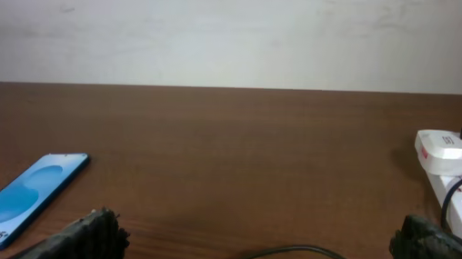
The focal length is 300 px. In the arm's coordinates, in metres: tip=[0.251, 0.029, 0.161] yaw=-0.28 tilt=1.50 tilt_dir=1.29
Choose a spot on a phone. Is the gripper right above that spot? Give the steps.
Phone: pixel (29, 194)
Where the gripper would land: below the picture
Error right in the picture ~ -0.297 m
Error up in the picture ~ 0.206 m
Picture right, in the arm's axes = (cos(yaw), sin(yaw)) = (cos(-0.28), sin(-0.28)) = (0.961, -0.276)
Picture up, in the arm's axes = (-sin(yaw), cos(yaw)) = (0.276, 0.961)
Move = error right * picture right + error up * picture up = -0.297 * (0.961, -0.276) + 0.206 * (0.276, 0.961) = (-0.229, 0.280) m
Target = tip + move = (0.251, 0.029) + (-0.229, 0.280) = (0.022, 0.309) m
Distance to move = sqrt((-0.229)**2 + 0.280**2) = 0.362 m
Lined up (within 0.02 m)? 0.362 >= 0.02, so no
